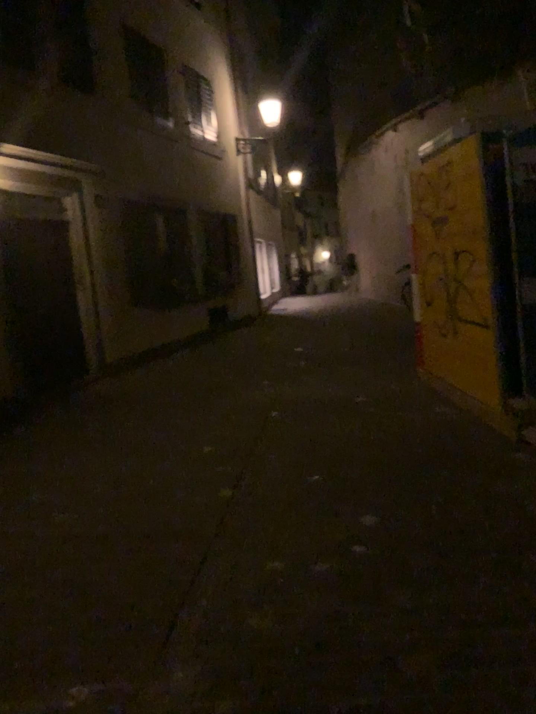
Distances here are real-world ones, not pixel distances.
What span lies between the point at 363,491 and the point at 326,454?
81 centimetres

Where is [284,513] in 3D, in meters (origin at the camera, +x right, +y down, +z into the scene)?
(0.11, 0.98, 3.58)

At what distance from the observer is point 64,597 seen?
2.88 m

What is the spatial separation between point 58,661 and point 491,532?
81.5 inches

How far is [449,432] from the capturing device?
183 inches

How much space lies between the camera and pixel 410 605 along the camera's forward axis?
2500 mm

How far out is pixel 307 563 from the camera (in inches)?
116

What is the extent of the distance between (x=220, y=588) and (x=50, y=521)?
57.4 inches

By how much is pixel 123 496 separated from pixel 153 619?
151cm

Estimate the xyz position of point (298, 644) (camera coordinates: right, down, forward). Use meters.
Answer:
(0.12, 1.15, 2.34)

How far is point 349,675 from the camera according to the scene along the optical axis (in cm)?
213

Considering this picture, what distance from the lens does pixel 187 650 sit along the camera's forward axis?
2.40 m

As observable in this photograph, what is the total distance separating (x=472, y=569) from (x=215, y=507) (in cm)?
165

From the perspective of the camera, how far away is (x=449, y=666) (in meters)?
2.11

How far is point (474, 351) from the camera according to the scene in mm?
4906

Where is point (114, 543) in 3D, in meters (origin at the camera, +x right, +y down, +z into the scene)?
(-0.86, 1.10, 3.38)

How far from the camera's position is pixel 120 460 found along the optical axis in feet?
15.8
